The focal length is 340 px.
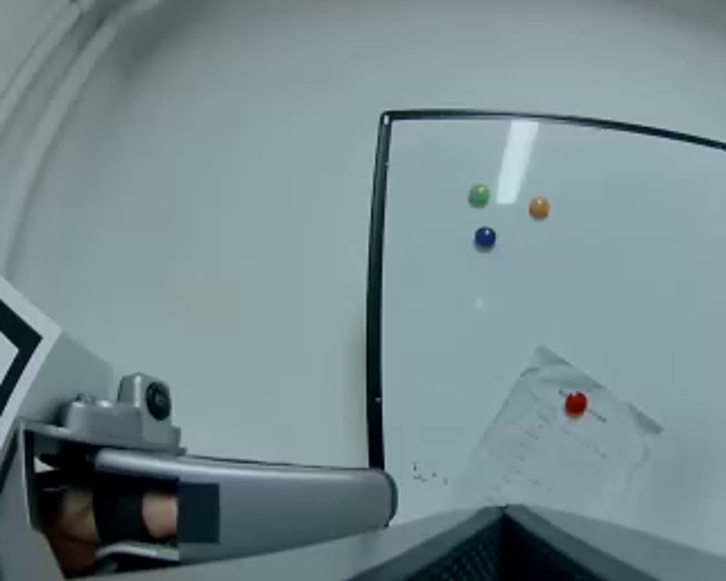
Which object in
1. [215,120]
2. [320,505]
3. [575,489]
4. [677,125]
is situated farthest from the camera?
[215,120]

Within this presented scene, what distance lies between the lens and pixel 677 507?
0.263 meters

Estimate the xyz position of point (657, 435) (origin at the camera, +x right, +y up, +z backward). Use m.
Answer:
(0.373, -0.187, -0.306)

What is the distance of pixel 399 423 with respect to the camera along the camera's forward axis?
0.412 m

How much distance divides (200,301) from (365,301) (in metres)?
0.268

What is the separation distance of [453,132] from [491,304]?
0.296 meters

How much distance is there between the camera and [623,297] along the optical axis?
377 mm

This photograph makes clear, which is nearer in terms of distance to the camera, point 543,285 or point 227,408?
point 543,285

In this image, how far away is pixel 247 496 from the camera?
0.104 m

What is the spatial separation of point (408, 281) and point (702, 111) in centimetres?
69.5

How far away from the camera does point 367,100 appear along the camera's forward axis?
60.0 cm

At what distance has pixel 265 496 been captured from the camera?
0.106m

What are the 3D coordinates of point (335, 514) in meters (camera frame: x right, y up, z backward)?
(-0.014, -0.077, -0.110)

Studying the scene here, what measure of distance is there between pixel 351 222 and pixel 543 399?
0.367m

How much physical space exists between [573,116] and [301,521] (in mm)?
657

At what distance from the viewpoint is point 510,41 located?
586mm

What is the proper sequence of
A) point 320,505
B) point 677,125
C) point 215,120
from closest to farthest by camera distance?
point 320,505 < point 677,125 < point 215,120

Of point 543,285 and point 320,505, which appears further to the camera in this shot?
point 543,285

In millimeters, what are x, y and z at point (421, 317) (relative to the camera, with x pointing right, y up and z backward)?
(75, -35, -446)

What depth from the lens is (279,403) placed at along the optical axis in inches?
18.42

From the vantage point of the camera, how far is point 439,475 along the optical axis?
37.8 cm

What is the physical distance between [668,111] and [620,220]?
0.312 metres

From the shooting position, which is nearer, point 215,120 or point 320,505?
point 320,505
